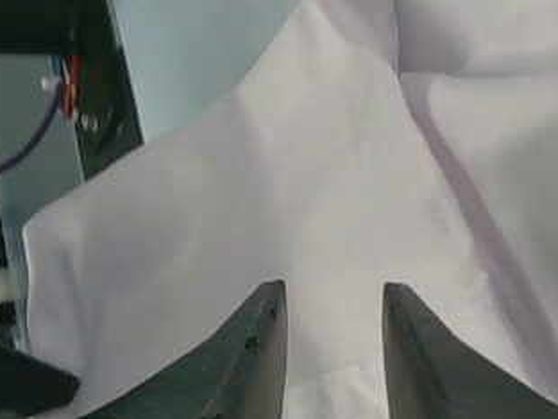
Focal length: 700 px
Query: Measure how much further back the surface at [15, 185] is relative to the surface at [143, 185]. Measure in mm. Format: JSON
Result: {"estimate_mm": 471}
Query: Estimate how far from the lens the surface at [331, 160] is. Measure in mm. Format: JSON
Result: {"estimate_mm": 252}
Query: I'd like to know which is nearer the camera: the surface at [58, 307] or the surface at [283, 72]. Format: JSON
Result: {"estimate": "surface at [283, 72]"}
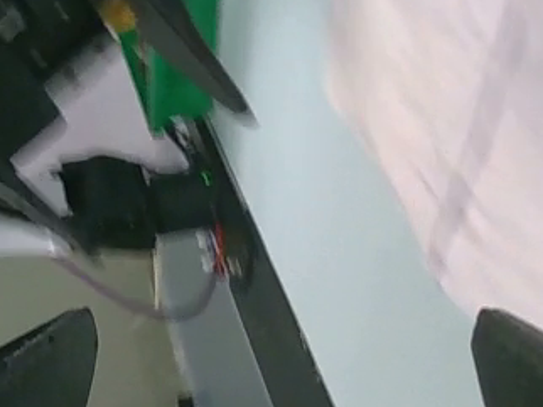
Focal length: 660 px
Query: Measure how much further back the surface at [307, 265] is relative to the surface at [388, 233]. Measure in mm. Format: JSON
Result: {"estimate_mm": 124}
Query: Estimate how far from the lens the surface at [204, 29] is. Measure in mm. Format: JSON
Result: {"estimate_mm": 578}
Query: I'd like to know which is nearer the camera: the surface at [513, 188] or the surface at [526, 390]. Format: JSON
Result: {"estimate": "surface at [526, 390]"}
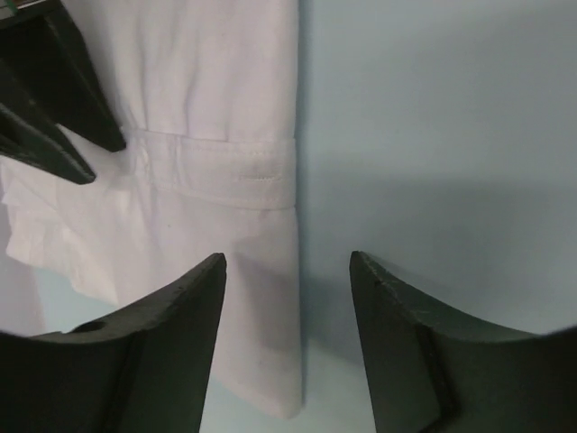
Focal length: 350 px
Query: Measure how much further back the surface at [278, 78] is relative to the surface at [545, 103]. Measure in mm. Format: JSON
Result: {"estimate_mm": 42}
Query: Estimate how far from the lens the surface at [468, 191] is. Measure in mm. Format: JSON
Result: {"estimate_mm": 120}
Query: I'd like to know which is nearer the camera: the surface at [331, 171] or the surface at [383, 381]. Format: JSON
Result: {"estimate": "surface at [383, 381]"}
